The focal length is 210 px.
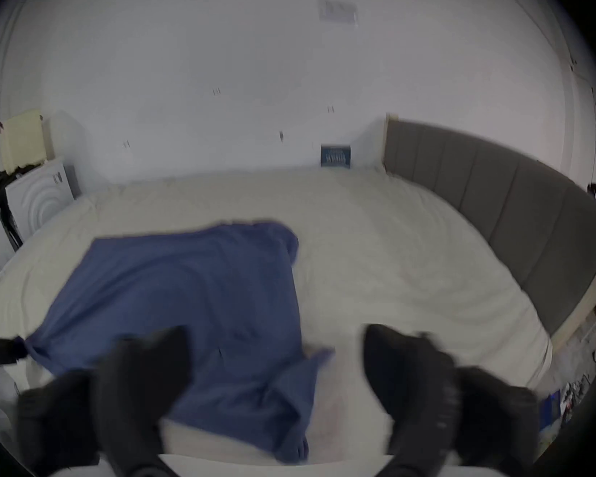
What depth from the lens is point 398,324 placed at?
0.298m

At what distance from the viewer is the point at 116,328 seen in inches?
9.71

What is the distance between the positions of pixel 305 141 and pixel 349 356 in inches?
42.33

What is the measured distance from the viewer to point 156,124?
877 millimetres

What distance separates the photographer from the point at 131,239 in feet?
1.524

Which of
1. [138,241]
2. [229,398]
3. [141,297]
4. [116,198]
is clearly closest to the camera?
[229,398]

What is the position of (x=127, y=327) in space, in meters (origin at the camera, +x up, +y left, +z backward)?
(-0.163, 0.297, -0.255)

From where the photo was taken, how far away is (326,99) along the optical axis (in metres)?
0.948

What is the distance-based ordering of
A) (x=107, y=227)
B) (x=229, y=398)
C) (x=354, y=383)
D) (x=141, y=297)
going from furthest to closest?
(x=107, y=227) → (x=141, y=297) → (x=354, y=383) → (x=229, y=398)

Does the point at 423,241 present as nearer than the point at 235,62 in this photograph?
Yes

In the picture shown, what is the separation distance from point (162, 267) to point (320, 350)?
0.362 m

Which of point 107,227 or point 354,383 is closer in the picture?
point 354,383

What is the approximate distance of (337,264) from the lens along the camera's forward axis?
1.375ft

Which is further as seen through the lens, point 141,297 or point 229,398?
point 141,297

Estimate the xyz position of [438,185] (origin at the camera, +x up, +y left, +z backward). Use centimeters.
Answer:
(19.0, -52.7, -63.6)

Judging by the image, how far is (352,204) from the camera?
648mm

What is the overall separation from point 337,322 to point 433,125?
2.710 ft

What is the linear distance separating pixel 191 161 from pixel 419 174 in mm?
1182

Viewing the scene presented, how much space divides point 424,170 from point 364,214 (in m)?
0.399

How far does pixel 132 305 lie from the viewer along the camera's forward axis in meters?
0.293

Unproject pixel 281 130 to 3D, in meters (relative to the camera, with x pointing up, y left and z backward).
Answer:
(0.590, 0.081, -1.019)

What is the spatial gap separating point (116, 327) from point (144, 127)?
3.889ft

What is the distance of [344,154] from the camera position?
1127 mm
